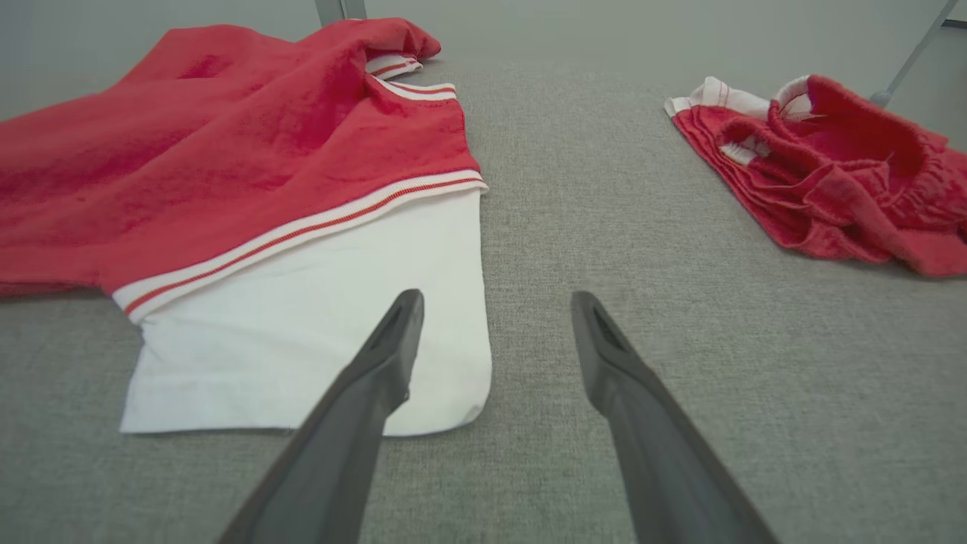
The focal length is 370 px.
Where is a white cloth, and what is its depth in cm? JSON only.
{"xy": [253, 341], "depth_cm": 14.3}
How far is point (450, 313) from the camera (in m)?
0.151
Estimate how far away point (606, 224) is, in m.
0.188
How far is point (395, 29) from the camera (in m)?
0.285
